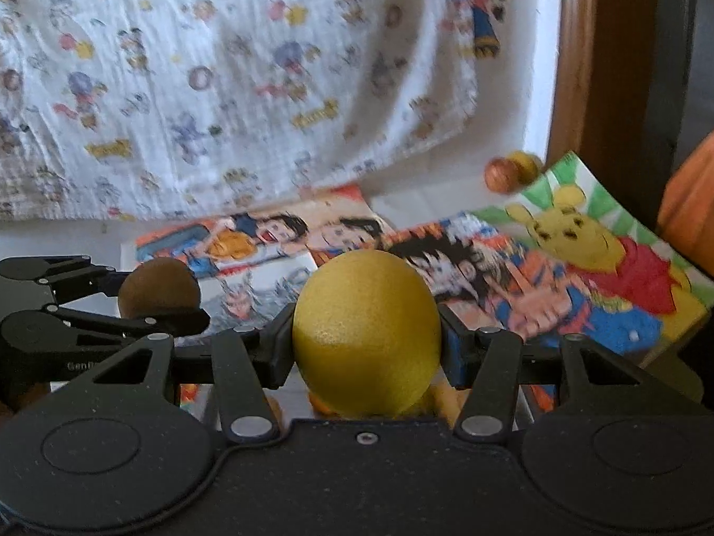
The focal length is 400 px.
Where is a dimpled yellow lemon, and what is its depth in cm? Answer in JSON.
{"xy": [367, 346], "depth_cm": 10.1}
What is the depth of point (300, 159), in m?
0.571
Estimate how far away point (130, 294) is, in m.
0.224
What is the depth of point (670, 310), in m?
0.388
